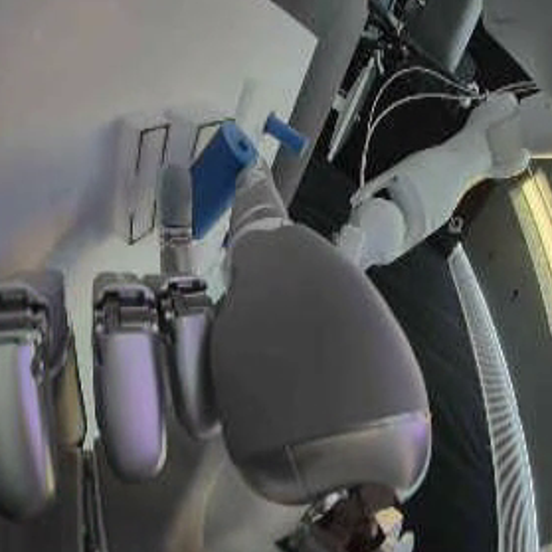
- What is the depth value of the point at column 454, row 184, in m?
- 0.389 meters
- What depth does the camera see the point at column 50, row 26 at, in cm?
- 4.6 centimeters
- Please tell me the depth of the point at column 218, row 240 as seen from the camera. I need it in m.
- 0.296 meters
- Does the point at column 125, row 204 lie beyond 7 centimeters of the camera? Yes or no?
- Yes
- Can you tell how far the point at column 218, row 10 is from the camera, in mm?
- 112 millimeters
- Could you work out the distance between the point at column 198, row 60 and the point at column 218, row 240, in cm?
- 18.8 centimeters
